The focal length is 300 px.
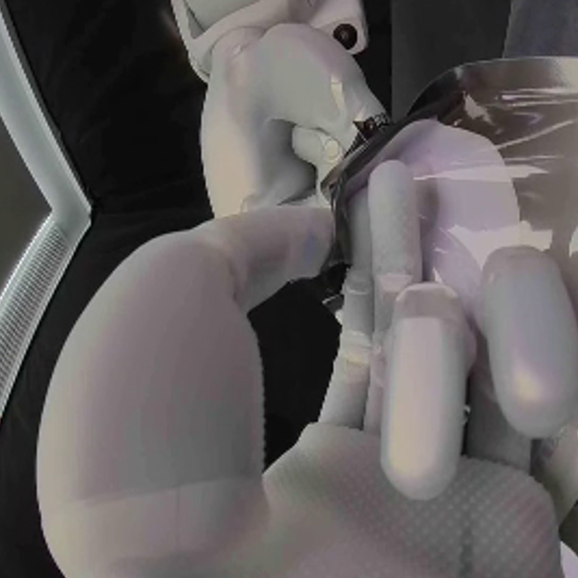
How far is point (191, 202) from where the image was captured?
1283mm

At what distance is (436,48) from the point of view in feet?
1.040

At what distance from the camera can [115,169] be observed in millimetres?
1328

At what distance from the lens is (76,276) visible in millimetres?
1285

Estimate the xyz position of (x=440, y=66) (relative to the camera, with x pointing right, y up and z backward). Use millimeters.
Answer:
(201, 242, -318)

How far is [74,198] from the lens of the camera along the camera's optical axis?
4.451 ft

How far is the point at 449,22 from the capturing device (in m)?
0.260

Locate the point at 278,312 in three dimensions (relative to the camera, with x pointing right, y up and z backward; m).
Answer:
(-0.035, -0.060, -0.922)

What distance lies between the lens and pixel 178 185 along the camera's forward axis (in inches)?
52.14

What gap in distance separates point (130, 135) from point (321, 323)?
1116mm

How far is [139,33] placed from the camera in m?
0.897

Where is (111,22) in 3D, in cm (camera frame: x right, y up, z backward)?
(-71.8, 84.1, -86.2)

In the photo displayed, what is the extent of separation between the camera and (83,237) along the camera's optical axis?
4.683 ft
